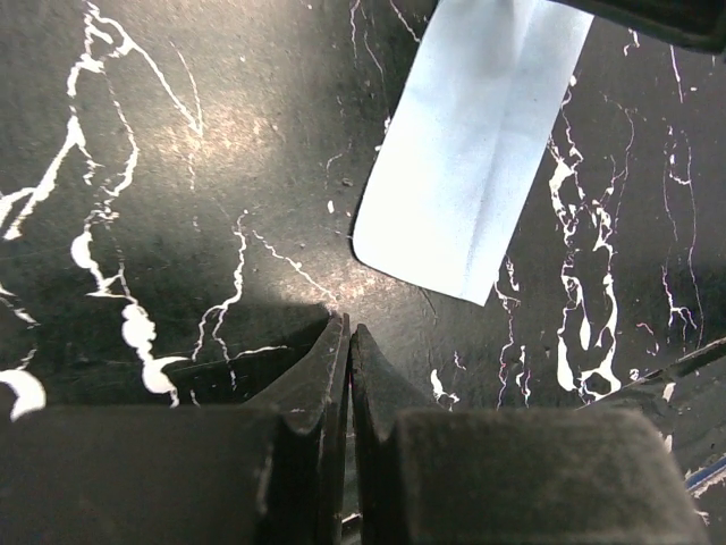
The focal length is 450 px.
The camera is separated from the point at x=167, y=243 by 13.1 cm.
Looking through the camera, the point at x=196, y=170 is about 13.2 cm away.
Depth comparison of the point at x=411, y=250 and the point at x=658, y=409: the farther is the point at x=658, y=409.
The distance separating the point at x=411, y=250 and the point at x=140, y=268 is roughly 8.8 cm.
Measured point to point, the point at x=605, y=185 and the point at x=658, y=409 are 12.1 cm apart.
